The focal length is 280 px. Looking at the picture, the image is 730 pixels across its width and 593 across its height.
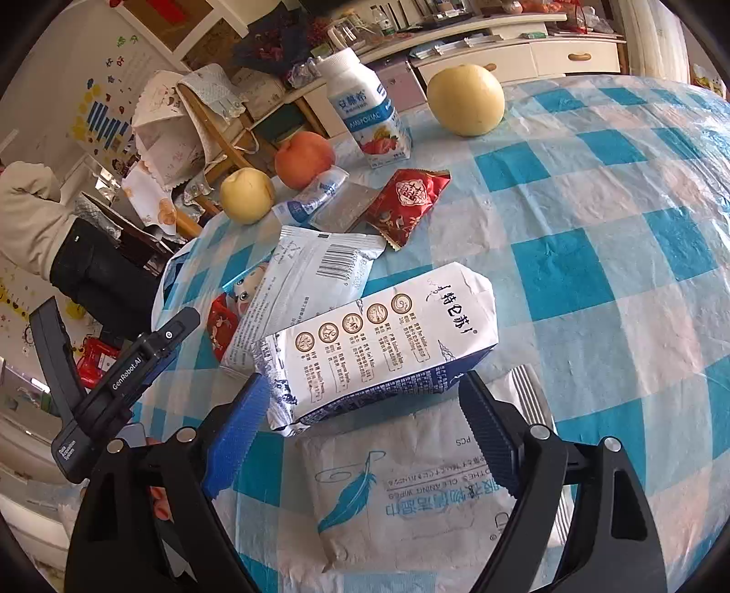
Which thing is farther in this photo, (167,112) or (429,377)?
(167,112)

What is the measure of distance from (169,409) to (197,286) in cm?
19.8

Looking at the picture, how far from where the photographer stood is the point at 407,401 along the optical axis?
0.14 metres

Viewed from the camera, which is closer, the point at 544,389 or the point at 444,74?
the point at 544,389

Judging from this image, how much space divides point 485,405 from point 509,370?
0.06m

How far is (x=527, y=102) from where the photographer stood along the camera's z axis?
0.23 m

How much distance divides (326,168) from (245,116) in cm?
146.9

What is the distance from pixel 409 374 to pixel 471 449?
48 millimetres

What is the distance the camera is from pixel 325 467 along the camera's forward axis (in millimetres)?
133

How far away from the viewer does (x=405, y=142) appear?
0.874 feet

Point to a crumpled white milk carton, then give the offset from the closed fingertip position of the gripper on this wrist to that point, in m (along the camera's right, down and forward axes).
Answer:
(383,342), offset (0.008, -0.015, 0.017)

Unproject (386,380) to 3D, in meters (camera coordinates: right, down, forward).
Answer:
(0.009, 0.038, 0.131)

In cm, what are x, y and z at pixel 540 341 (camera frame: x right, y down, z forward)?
(9.4, 2.1, 13.1)

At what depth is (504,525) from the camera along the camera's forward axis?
0.09m

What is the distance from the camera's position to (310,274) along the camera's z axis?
0.20 metres

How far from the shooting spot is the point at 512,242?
16.7 centimetres

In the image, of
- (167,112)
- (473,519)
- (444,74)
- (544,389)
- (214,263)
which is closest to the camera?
(473,519)

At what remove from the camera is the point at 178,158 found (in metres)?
1.13
